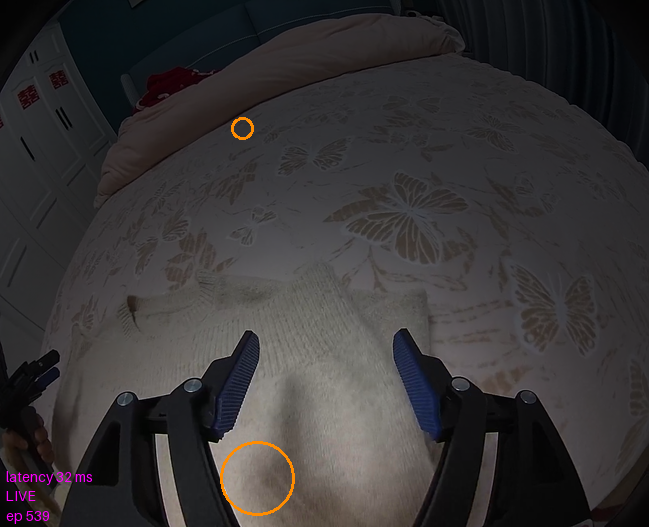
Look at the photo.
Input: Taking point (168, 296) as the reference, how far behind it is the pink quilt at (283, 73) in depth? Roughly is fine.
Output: 16 in.
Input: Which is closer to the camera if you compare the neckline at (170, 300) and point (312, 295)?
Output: Point (312, 295).
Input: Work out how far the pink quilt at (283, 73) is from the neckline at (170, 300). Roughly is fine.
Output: 33 in.
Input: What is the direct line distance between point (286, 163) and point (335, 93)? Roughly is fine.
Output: 15 in.
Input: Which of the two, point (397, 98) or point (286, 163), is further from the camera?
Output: Point (397, 98).
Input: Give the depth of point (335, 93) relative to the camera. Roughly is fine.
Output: 22 in.
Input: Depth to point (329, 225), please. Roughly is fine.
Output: 10 in.
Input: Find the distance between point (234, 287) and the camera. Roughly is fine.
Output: 9 in.
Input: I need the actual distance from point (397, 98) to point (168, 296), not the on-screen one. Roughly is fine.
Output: 23 in.
